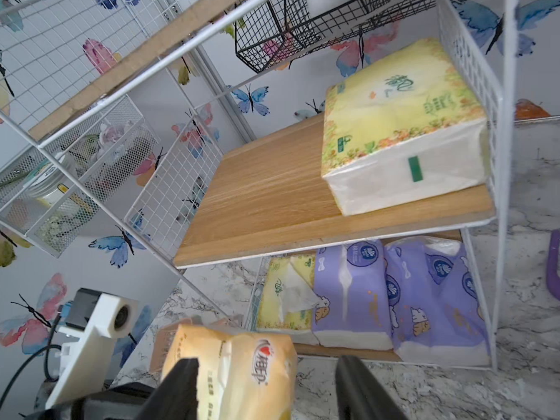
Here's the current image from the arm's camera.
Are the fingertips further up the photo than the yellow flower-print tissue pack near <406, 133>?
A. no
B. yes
A
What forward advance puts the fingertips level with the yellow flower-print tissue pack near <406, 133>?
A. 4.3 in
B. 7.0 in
A
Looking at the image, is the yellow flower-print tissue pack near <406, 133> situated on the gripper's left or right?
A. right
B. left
A
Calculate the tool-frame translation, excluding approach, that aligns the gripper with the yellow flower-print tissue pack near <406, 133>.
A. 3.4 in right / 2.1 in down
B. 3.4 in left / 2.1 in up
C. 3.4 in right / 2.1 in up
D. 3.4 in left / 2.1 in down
C
